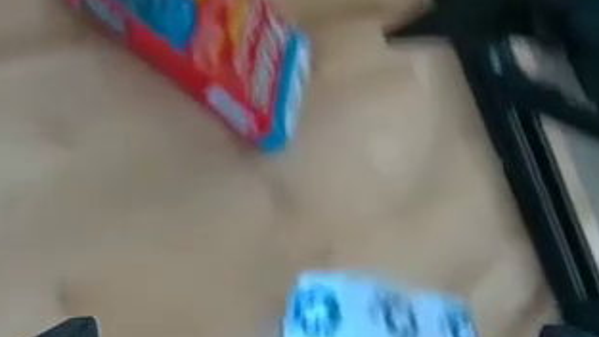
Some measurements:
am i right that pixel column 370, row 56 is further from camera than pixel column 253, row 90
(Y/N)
Y
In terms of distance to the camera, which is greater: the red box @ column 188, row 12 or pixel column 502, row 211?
pixel column 502, row 211
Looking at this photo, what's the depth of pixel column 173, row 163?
0.306 m
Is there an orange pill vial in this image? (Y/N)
N
